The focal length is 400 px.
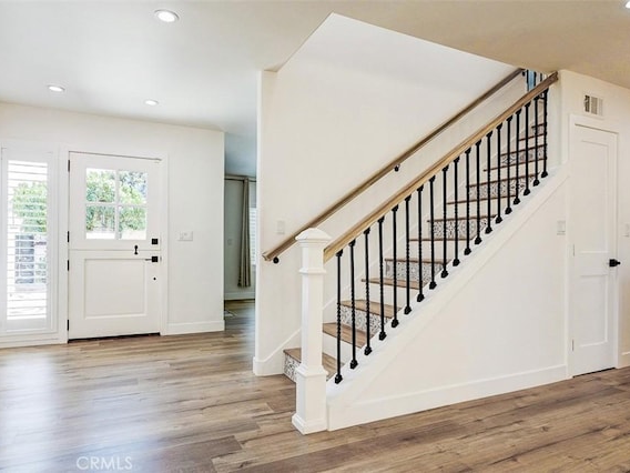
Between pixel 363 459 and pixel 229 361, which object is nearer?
pixel 363 459

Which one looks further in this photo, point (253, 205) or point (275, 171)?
point (253, 205)

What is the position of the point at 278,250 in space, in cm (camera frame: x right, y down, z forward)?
(-28, 11, 310)

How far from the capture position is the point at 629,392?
2.87 metres

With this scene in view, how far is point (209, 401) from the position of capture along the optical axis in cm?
260

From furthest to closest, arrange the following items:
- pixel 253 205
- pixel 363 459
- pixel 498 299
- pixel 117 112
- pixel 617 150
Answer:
pixel 253 205
pixel 117 112
pixel 617 150
pixel 498 299
pixel 363 459

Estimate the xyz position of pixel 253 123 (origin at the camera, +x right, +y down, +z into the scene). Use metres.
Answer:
(-0.71, -1.29, 4.54)

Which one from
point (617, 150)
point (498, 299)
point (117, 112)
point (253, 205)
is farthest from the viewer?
point (253, 205)

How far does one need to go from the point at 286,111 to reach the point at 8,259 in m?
3.11

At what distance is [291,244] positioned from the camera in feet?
10.4

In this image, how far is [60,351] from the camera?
148 inches

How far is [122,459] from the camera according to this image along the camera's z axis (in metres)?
1.89

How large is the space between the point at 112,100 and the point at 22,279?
2.00m

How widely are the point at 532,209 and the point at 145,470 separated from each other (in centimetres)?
294

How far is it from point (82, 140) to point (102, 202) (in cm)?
68

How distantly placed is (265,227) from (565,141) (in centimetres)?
245

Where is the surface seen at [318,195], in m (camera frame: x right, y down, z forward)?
(0.03, -0.35, 3.40)

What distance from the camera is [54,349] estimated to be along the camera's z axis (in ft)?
12.6

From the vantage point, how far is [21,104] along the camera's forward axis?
393 centimetres

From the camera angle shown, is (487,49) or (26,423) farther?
(487,49)

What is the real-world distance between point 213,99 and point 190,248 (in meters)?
1.80

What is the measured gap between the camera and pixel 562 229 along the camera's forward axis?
313 centimetres

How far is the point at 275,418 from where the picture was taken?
2358 millimetres
